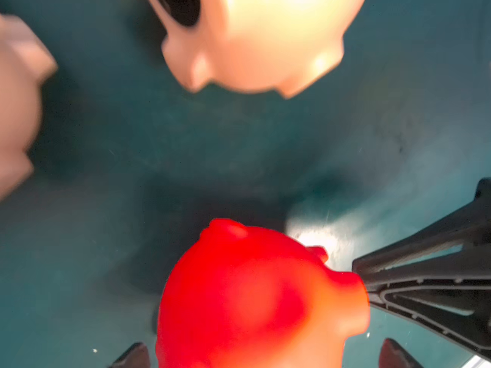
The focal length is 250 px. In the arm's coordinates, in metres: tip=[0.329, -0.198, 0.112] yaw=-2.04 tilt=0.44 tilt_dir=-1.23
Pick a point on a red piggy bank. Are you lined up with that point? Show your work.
Red piggy bank: pixel (256, 309)
Spot straight below the gripper: (260, 329)
Error right in the image ~ 0.000 m
Error up in the image ~ 0.004 m
Image right, in the arm's axes = (cos(yaw), sin(yaw)) = (cos(-2.04), sin(-2.04)) = (-0.452, -0.892)
Image up, in the arm's axes = (-sin(yaw), cos(yaw)) = (0.892, -0.452)
Move = error right * image right + error up * image up = 0.000 * (-0.452, -0.892) + 0.004 * (0.892, -0.452) = (0.004, -0.002) m
New position = tip + move = (0.329, -0.198) + (0.004, -0.002) = (0.333, -0.200) m
Length of the move = sqrt(0.004**2 + (-0.002)**2) = 0.004 m
Lined up (within 0.02 m)? 0.004 < 0.02, so yes
